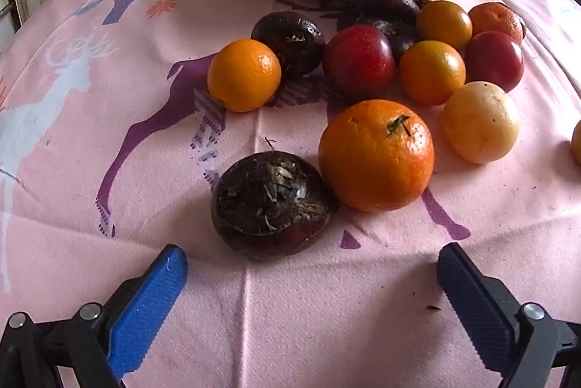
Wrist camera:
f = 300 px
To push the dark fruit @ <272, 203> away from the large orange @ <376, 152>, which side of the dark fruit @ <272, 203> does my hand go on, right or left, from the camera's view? Right.
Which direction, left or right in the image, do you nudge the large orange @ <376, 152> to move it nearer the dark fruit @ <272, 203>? Left.
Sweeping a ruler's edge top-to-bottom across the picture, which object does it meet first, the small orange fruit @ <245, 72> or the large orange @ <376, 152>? The small orange fruit.
